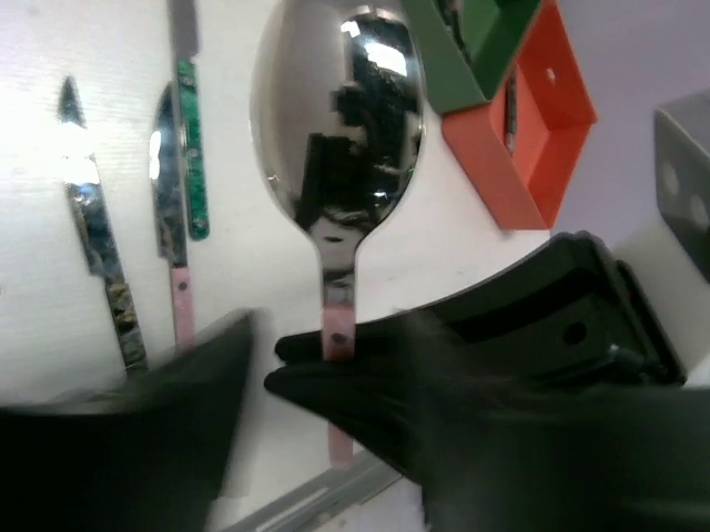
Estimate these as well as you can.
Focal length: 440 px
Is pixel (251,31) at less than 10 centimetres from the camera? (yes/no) No.
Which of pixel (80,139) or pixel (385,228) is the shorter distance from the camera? Pixel (80,139).
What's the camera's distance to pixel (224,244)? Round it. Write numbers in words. Thirty-one centimetres.
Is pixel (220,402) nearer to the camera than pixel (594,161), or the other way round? Pixel (220,402).
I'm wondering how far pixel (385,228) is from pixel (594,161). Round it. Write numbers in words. Forty-two centimetres.
